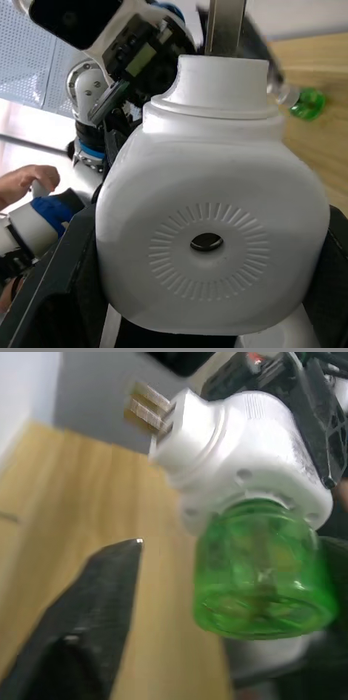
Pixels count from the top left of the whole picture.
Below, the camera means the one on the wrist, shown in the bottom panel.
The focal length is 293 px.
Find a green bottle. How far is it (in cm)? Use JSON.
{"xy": [264, 572], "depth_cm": 8.1}
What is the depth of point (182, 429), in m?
0.090
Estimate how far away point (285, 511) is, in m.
0.090
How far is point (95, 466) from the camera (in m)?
0.478
